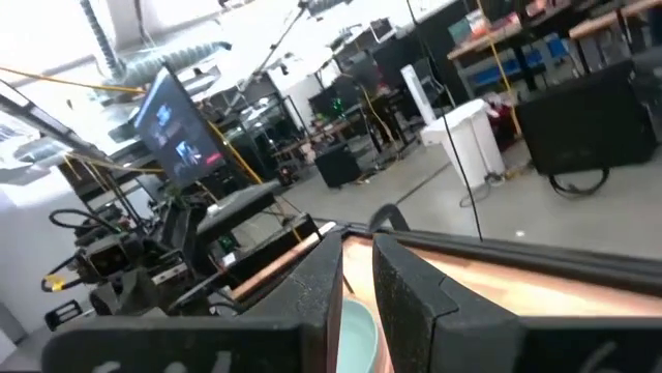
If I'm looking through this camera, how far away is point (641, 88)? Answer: 182 centimetres
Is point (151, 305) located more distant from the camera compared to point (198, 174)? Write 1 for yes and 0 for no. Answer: 0
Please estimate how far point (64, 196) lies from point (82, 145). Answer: 65 centimetres
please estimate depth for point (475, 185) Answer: 261 centimetres
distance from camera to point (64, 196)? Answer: 361 centimetres
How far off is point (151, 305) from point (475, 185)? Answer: 256 centimetres
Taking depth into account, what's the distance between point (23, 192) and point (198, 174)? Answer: 350 centimetres
